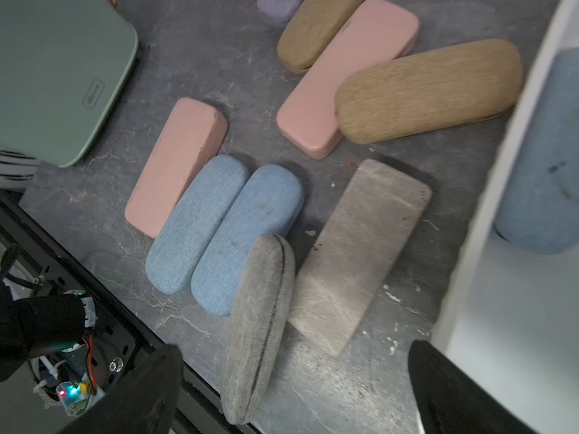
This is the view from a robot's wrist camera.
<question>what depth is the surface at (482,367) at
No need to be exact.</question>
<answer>Approx. 195 millimetres.</answer>
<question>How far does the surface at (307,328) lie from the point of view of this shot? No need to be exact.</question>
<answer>Approx. 212 millimetres.</answer>
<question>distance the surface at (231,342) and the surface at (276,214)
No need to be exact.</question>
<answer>Approx. 113 millimetres.</answer>
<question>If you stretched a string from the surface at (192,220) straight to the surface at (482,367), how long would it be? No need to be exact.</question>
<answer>Approx. 292 millimetres.</answer>
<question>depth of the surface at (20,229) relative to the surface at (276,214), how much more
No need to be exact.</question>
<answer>Approx. 158 millimetres.</answer>
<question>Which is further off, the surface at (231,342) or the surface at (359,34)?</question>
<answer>The surface at (359,34).</answer>
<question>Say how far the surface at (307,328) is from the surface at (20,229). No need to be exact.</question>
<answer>Approx. 489 millimetres.</answer>
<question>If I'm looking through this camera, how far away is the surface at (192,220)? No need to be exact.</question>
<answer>Approx. 262 millimetres.</answer>
